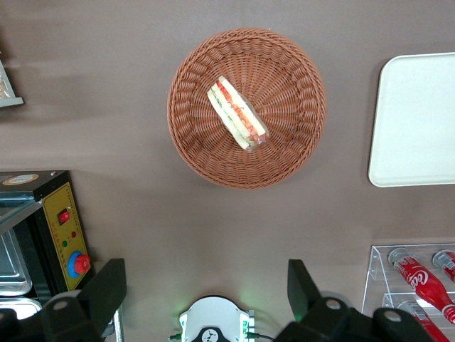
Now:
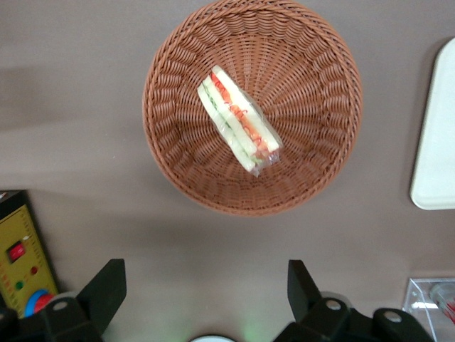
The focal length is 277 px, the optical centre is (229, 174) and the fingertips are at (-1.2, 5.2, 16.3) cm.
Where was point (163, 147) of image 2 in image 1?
[180, 135]
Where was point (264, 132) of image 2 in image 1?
[255, 122]
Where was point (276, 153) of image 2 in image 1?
[263, 137]
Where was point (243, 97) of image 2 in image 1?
[241, 98]
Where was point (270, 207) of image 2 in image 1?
[260, 182]
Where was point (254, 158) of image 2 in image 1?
[248, 140]
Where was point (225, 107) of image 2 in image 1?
[228, 105]
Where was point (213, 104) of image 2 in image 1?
[219, 103]
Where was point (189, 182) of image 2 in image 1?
[199, 162]
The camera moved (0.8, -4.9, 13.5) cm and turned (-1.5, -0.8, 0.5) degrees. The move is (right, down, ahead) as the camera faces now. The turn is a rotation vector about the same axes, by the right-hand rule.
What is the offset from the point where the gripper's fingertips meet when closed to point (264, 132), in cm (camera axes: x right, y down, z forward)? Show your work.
In image 1: (255, 122)
Lens distortion: small
Without the rotation = (255, 122) rotated by (1.5, 0.8, -0.5) degrees = (259, 114)
Disparity in y = 114 − 132 = -18 px
Pixels from centre = 114 − 174 = -60 px
Depth = (focal length × move down − pixels from centre × move ahead) ÷ disparity = (277 × (-4.9) − (-60) × 13.5) ÷ (-18) = (-1357.3 − (-810)) ÷ (-18) = -547.3 ÷ (-18) = 30.4 cm
Right of the camera = (x − centre x) × depth ÷ focal length = (264 − 229) × 30.4 ÷ 277 = 3.8 cm
Down from the camera = (y − centre y) × depth ÷ focal length = (132 − 174) × 30.4 ÷ 277 = -4.6 cm
Offset = (right, down, depth) − fingertips = (3.8, -4.6, 30.4) − (-1.2, 5.2, 16.3) = (5.0, -9.8, 14.1) cm
Would the fingertips close on that exact spot? no
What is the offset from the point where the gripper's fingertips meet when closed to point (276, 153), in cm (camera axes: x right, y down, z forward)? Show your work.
In image 1: (263, 137)
Lens distortion: small
Without the rotation = (263, 137) rotated by (1.5, 0.8, -0.5) degrees = (267, 129)
Disparity in y = 129 − 153 = -24 px
Pixels from centre = 129 − 174 = -45 px
Depth = (focal length × move down − pixels from centre × move ahead) ÷ disparity = (277 × (-4.9) − (-45) × 13.5) ÷ (-24) = (-1357.3 − (-607.5)) ÷ (-24) = -749.8 ÷ (-24) = 31.2 cm
Right of the camera = (x − centre x) × depth ÷ focal length = (276 − 229) × 31.2 ÷ 277 = 5.3 cm
Down from the camera = (y − centre y) × depth ÷ focal length = (153 − 174) × 31.2 ÷ 277 = -2.4 cm
Offset = (right, down, depth) − fingertips = (5.3, -2.4, 31.2) − (-1.2, 5.2, 16.3) = (6.5, -7.6, 14.9) cm
Would the fingertips close on that exact spot? no
